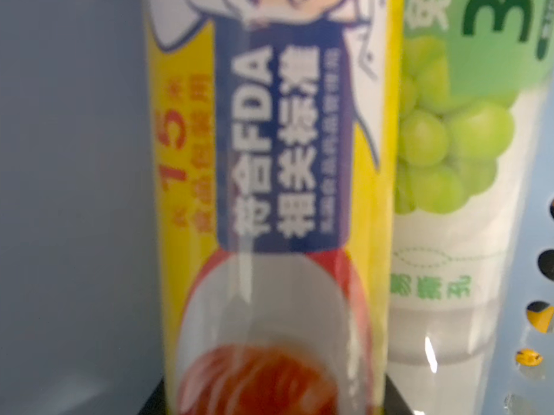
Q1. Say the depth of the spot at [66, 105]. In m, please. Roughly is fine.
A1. Around 0.07 meters.

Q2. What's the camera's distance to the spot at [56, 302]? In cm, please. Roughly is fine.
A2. Estimated at 8 centimeters.

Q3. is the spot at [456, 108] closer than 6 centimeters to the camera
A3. no

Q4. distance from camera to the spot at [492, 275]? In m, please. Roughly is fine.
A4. 0.10 meters.

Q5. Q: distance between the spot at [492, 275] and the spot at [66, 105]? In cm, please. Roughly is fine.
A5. Around 10 centimeters.

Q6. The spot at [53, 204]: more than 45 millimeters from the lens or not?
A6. yes

